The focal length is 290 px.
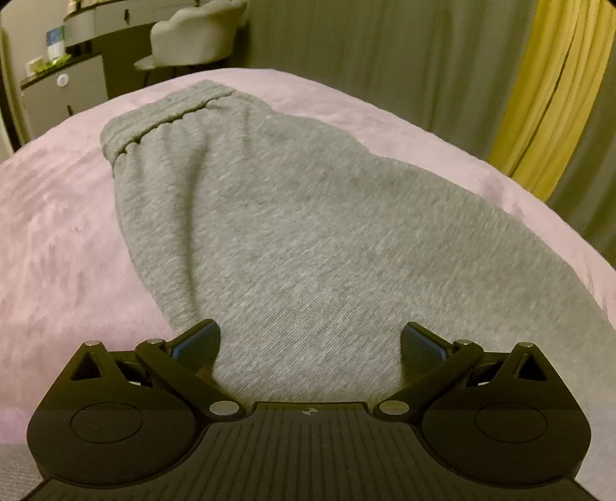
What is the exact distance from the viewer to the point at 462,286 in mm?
162

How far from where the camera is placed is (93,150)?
24.3 cm

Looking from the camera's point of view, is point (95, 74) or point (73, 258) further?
point (95, 74)

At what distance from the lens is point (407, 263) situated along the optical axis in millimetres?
169

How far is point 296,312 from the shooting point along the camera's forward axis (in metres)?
0.15

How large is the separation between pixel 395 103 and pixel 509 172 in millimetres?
521

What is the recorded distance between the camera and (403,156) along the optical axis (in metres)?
0.31

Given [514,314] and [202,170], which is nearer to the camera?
[514,314]

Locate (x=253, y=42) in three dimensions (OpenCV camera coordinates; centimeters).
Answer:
(-25.0, -101.1, 108.7)

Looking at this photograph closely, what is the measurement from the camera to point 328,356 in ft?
0.44

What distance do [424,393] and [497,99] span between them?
1073 mm

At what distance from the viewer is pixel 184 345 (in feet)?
0.31

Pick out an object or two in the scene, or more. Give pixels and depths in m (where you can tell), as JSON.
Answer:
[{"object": "grey pants", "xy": [308, 239], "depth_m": 0.175}, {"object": "pink bed", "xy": [58, 239]}]

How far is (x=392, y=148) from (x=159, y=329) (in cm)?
30.8

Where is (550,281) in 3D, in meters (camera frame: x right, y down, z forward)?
(0.188, 0.022, 0.158)

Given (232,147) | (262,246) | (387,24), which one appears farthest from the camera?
(387,24)

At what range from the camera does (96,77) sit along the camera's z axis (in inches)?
31.12

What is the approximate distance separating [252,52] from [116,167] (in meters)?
1.33
